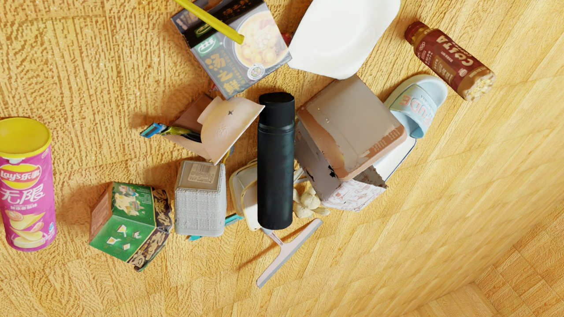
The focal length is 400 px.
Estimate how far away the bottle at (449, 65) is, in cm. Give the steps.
Edge pixels: (407, 28), (487, 91)
Physical size across the line of sight ≈ 17.2 cm
Size in pixels = √((487 − 407)² + (91 − 28)²) = 102 px
Depth = focal length × physical size ÷ size in pixels = 400 × 17.2 ÷ 102 = 67.5 cm
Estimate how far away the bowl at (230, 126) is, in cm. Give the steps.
Edge pixels: (263, 105), (213, 163)
Physical size across the line of sight ≈ 11.5 cm
Size in pixels = √((263 − 213)² + (163 − 105)²) = 77 px
Depth = focal length × physical size ÷ size in pixels = 400 × 11.5 ÷ 77 = 59.7 cm
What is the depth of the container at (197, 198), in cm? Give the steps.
Edge pixels: (200, 161), (200, 235)
Physical size across the line of sight ≈ 13.3 cm
Size in pixels = 235 − 161 = 74 px
Depth = focal length × physical size ÷ size in pixels = 400 × 13.3 ÷ 74 = 71.9 cm
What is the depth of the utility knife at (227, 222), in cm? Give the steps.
Edge pixels: (188, 240), (239, 216)
Physical size across the line of sight ≈ 12.8 cm
Size in pixels = √((239 − 188)² + (240 − 216)²) = 56 px
Depth = focal length × physical size ÷ size in pixels = 400 × 12.8 ÷ 56 = 91.4 cm
